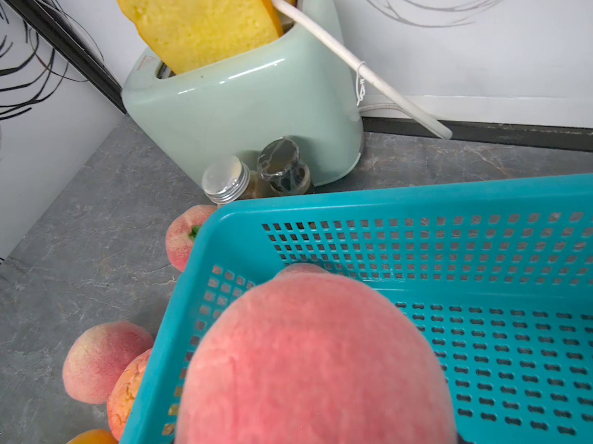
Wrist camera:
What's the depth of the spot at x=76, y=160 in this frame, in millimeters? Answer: 661 millimeters
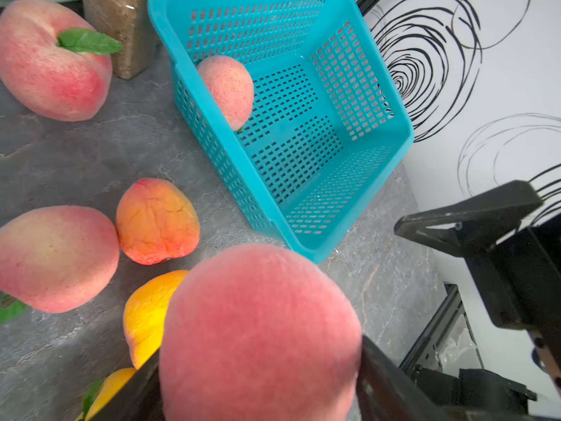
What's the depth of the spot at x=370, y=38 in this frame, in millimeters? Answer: 393 millimeters
